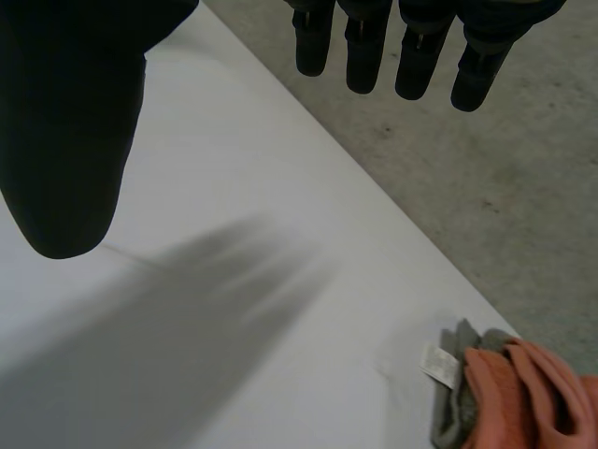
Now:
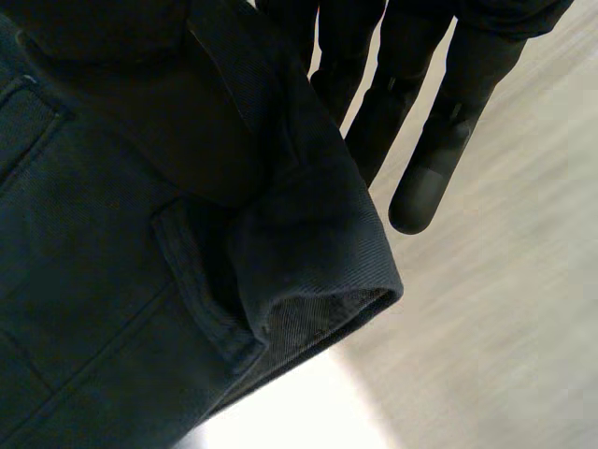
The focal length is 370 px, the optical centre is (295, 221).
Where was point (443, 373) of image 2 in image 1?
[455, 140]
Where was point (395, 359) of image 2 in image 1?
[407, 140]
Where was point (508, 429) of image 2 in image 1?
[519, 174]
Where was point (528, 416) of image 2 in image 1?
[537, 156]
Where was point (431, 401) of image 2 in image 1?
[445, 169]
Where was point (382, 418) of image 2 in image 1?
[402, 197]
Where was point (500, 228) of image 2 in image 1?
out of view
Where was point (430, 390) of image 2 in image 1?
[444, 159]
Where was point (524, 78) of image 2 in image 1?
out of view
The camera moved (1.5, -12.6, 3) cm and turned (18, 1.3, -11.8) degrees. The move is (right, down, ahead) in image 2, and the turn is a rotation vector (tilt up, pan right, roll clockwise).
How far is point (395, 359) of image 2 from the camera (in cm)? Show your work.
In image 1: (407, 140)
Lens distortion: small
Corrected for the turn = (407, 140) rotated by (-18, -1.3, 11.8) degrees = (399, 280)
Parallax in y = 280 - 359 = -79 px
Pixels from centre = 280 - 221 = 59 px
Depth = (focal length * move down - pixels from centre * move ahead) / parallax = (370 * (-12.6) - 59 * 3) / (-79) = (-4662 - 177) / (-79) = -4839 / (-79) = 61.3 cm
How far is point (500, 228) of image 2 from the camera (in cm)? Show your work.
In image 1: out of view, so can't triangulate
Depth ≈ 56.4 cm
